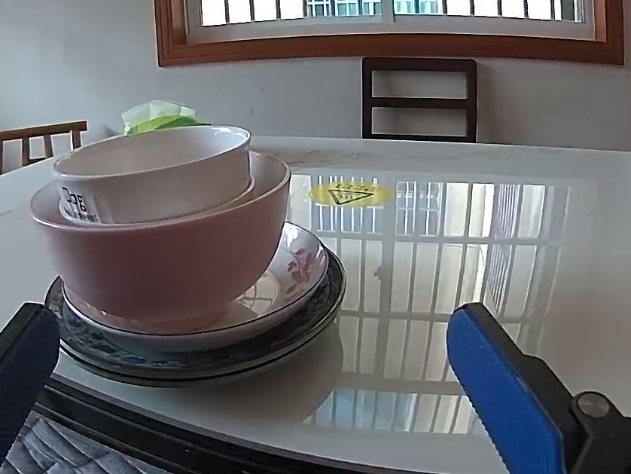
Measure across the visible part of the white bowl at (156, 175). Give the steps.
Real size ~ 9.7 cm
Opposite edges: (60, 191), (248, 161)
Size in the image = sqrt((248 - 60)**2 + (191 - 161)**2) = 190 px
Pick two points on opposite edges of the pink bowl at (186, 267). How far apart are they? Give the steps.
Real size ~ 11.3 cm
Opposite edges: (54, 262), (280, 229)
Size in the image = sqrt((280 - 54)**2 + (262 - 229)**2) = 228 px
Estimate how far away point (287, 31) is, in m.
1.492
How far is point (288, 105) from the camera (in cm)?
142.8
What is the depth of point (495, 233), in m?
0.388
